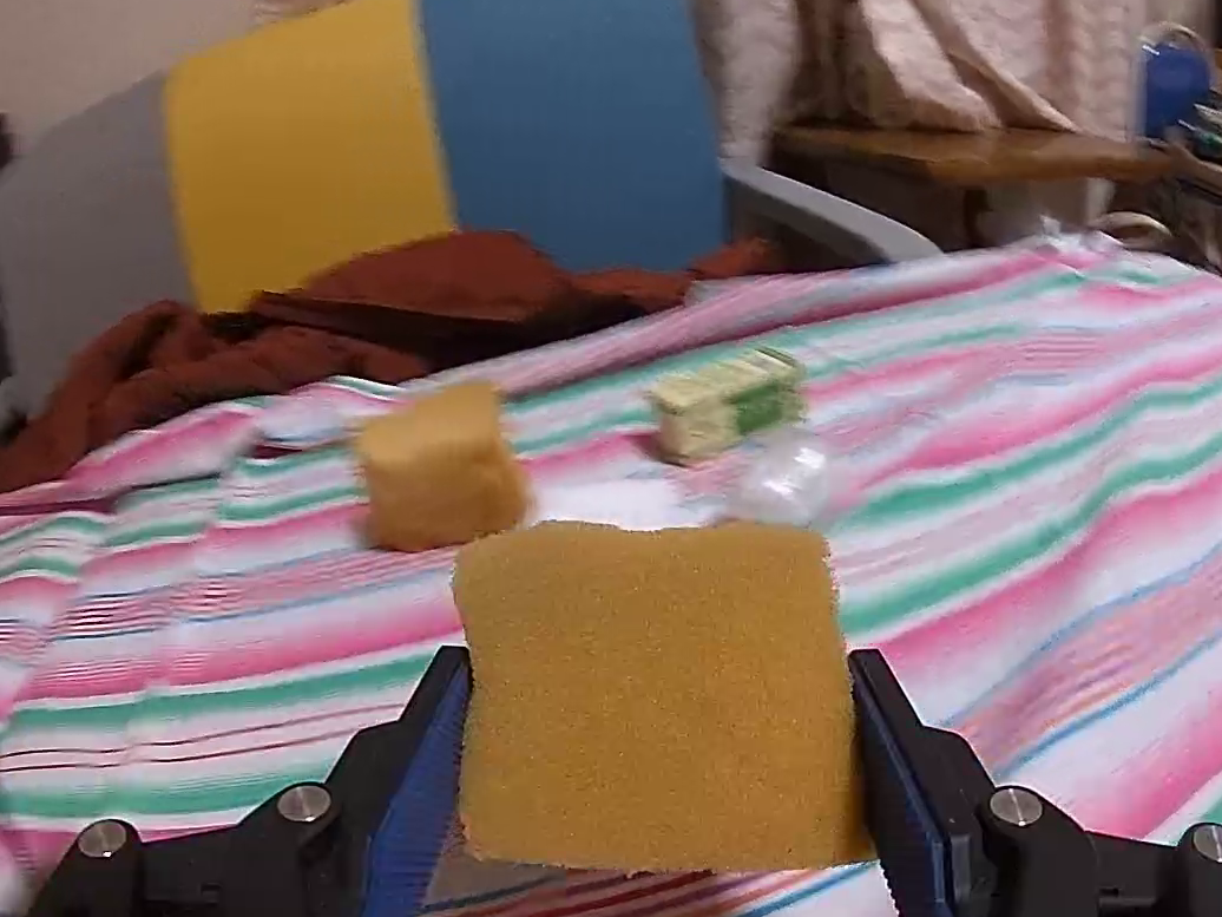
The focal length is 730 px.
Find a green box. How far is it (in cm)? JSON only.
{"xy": [727, 405], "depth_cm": 32.4}
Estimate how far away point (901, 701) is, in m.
0.10
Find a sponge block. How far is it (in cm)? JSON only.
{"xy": [438, 482], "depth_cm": 27.4}
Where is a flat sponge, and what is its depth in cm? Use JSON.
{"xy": [656, 694], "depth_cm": 10.3}
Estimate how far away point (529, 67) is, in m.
0.84
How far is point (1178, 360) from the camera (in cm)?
35.9
